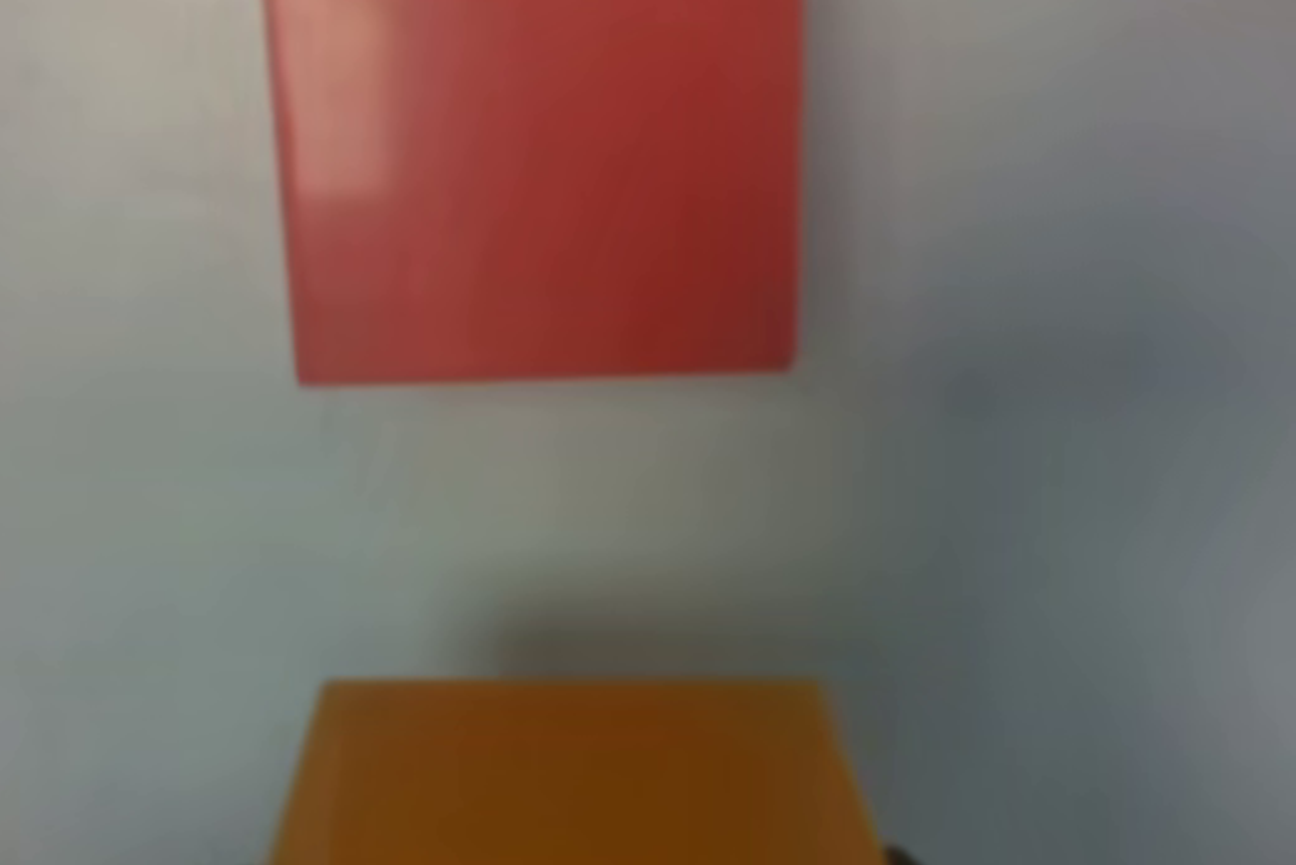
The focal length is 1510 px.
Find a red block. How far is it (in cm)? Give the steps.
Pixel: (539, 145)
Edge pixels: (282, 168), (798, 168)
Apparent size = 798 - 282 = 516 px
Physical size ≈ 4.2 cm
Depth = focal length · physical size / apparent size = 1510 · 4.2 / 516 = 12.3 cm
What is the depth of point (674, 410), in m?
0.169
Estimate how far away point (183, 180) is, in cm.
16.3
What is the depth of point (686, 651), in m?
0.176
